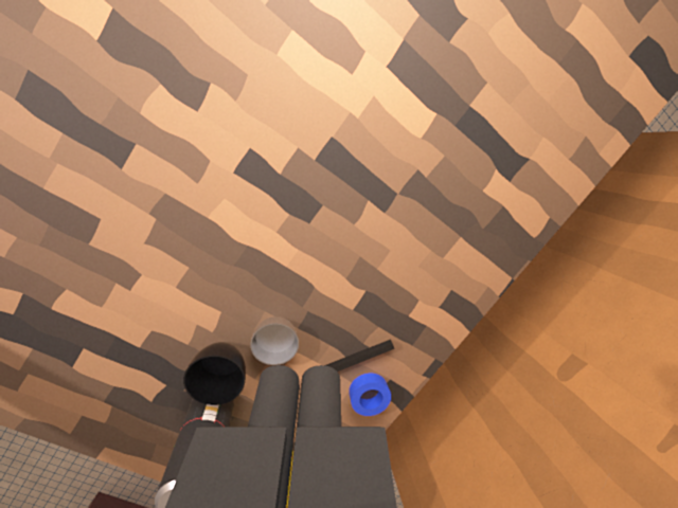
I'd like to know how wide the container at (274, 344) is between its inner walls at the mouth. About 2.1 in
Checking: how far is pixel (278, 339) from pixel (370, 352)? About 4.7 in
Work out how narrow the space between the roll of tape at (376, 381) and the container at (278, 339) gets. About 3.9 in
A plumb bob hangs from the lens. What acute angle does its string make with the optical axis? About 19°
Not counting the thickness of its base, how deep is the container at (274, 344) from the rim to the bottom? About 0.8 in
